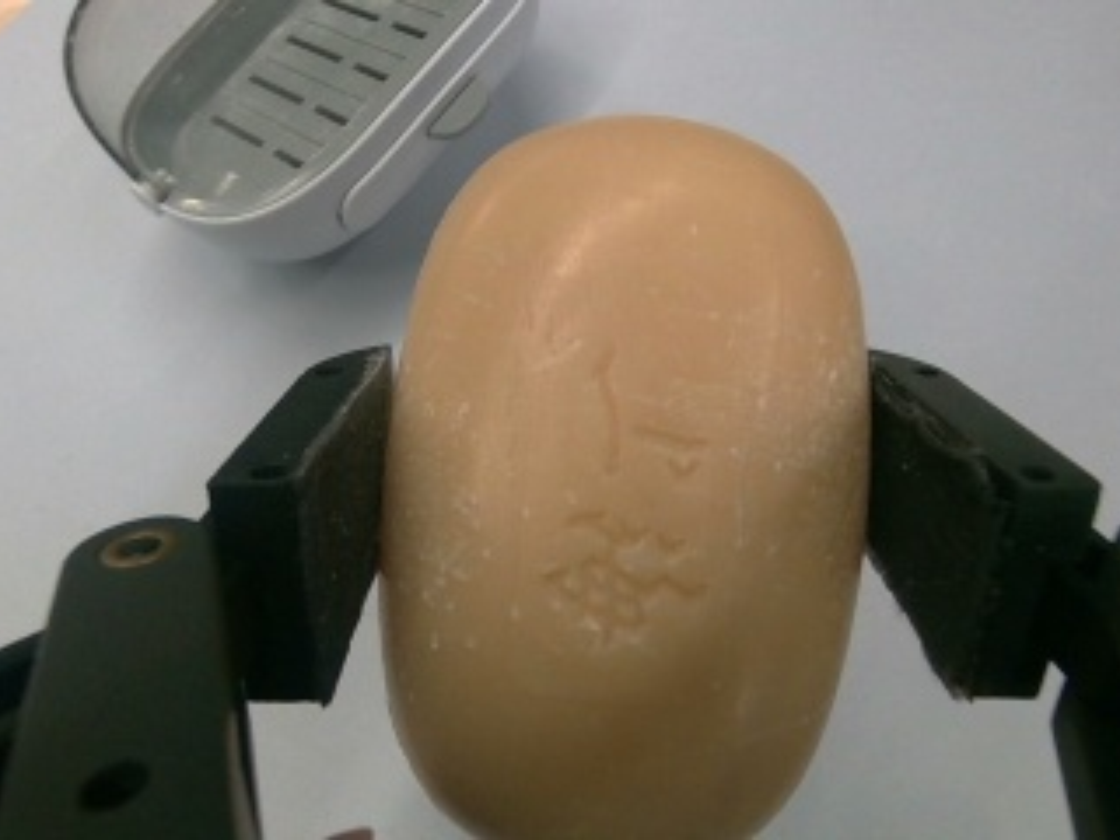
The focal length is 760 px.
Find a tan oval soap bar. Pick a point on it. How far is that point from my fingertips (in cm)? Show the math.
Where the fingertips would meet: pixel (604, 387), depth ≈ 10.8 cm
Tan oval soap bar: pixel (628, 470), depth ≈ 7.7 cm
Ahead = object depth - fingertip depth = 7.7 - 10.8 = -3.1 cm
Right of the fingertips ≈ 0.1 cm
Down from the fingertips ≈ 1.0 cm
Total distance = √(ahead² + right² + down²) = √((-3.1)² + 0.1² + 1.0²) = 3.3 cm
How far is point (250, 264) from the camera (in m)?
0.234
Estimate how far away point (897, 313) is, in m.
0.215
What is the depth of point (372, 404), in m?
0.093
